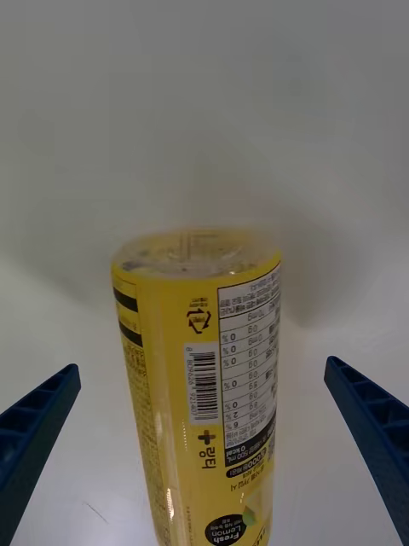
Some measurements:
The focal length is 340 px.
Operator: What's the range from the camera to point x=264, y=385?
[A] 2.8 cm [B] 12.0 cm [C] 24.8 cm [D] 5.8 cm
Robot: B
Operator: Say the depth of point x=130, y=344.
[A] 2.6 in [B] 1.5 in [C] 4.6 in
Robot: C
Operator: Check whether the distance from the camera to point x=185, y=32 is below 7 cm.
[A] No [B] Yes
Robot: A
